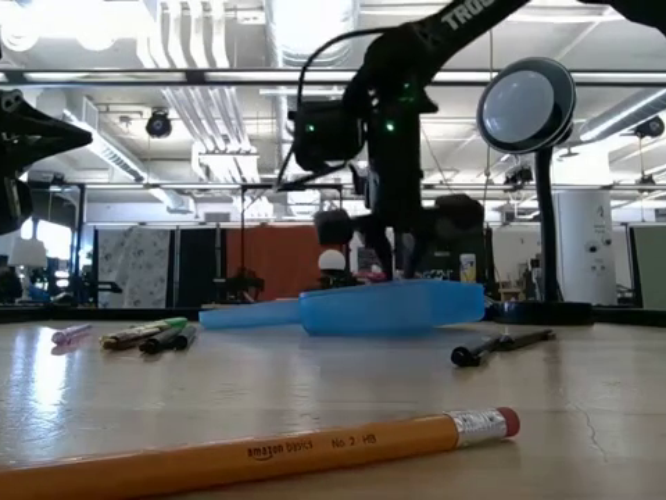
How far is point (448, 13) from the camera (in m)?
0.465
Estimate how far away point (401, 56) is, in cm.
45.4
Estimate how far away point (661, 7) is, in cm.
42.0
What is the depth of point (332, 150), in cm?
48.8
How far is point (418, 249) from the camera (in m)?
0.513
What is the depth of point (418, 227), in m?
0.519
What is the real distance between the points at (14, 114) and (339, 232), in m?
0.332
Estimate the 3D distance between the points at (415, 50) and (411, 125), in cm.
7.6
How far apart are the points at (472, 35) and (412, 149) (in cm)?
13.6
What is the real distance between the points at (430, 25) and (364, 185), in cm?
18.2
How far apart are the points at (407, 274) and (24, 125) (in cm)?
42.1
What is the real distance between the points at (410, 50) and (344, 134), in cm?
10.5
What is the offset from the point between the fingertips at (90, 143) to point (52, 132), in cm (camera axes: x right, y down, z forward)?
-2.4, -0.4, -2.5
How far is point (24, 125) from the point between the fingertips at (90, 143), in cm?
5.7
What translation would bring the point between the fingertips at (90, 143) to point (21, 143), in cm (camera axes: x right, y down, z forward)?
-6.2, 0.2, -0.9
